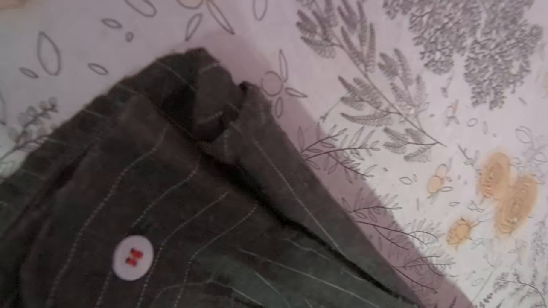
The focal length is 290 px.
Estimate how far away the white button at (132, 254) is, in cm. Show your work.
Actual size ≈ 1.4 cm
Opposite edges: (130, 281), (135, 235)
Size in pixels = √((135 − 130)² + (281 − 235)²) = 46 px
Distance from the camera = focal length × actual size ÷ size in pixels = 290 × 1.4 ÷ 46 = 8.8 cm
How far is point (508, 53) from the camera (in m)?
0.152
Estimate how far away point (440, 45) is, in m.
0.132
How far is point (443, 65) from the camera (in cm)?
13.6
